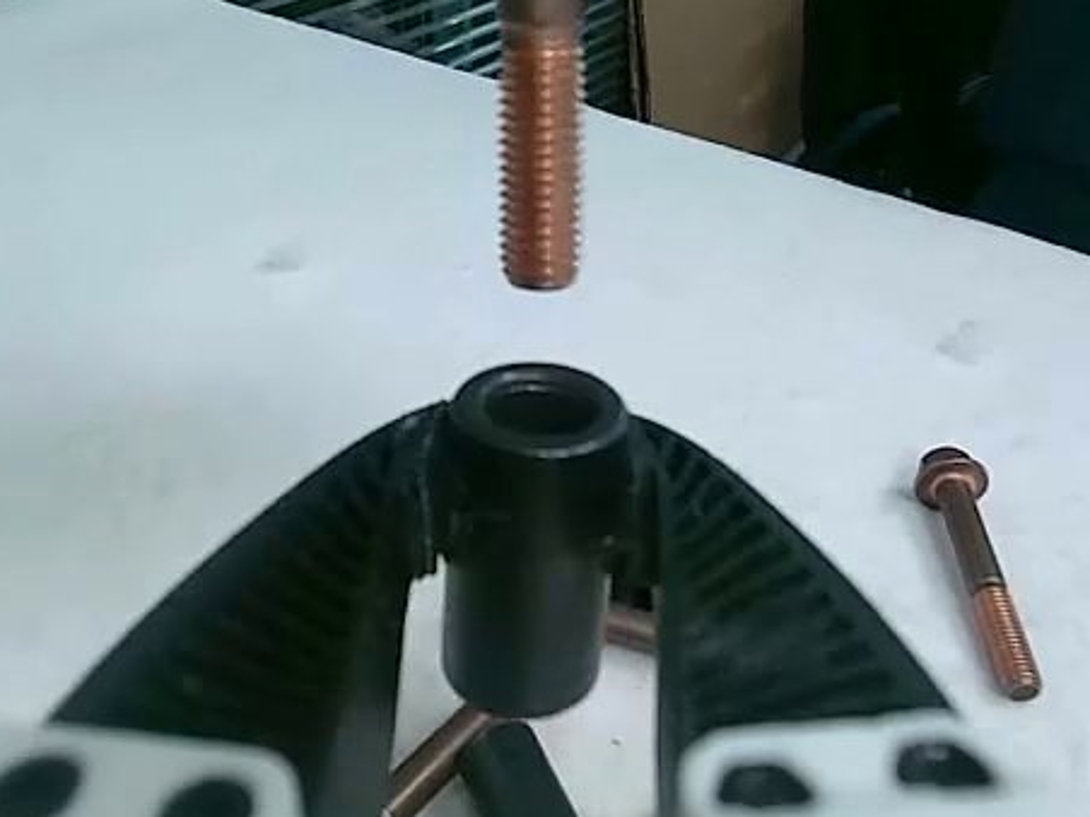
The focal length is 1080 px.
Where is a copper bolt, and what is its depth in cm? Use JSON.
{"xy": [948, 483], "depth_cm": 30.3}
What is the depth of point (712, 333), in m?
0.39
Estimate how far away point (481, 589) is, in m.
0.10
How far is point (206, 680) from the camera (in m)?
0.08
